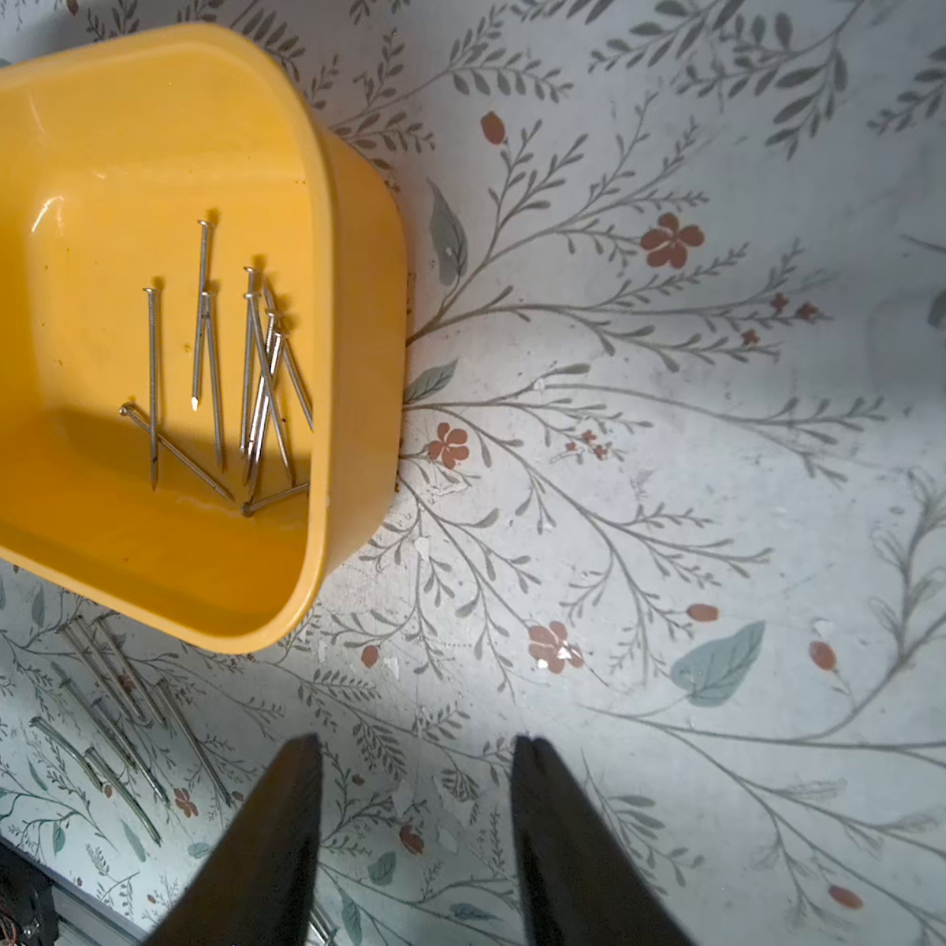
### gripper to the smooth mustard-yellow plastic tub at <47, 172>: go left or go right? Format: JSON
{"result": "left"}

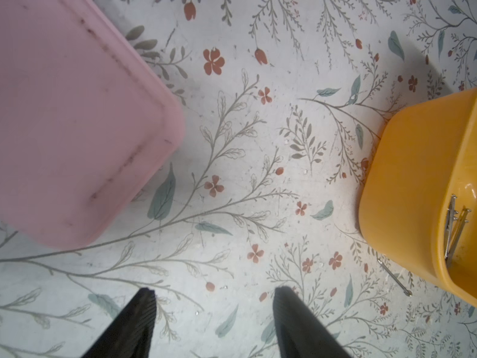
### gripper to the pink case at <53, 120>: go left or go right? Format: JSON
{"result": "left"}

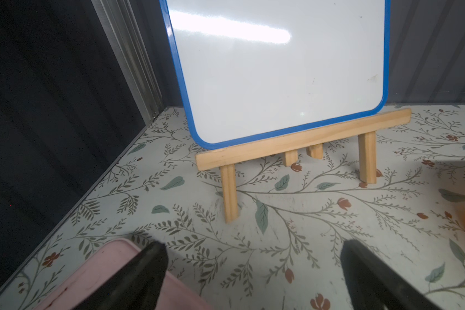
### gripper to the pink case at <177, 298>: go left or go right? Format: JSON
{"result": "left"}

